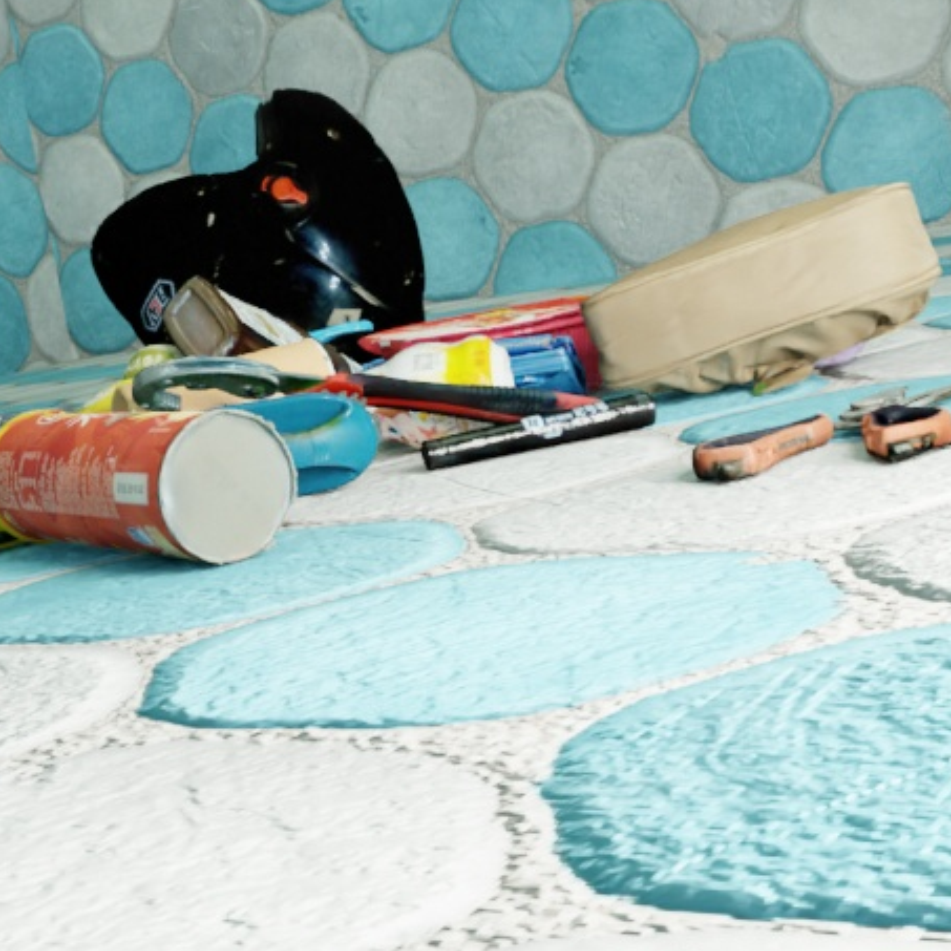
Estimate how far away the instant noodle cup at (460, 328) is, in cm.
134.3
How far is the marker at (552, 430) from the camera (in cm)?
105.4
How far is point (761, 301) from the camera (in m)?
1.099
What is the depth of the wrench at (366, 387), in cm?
108.0
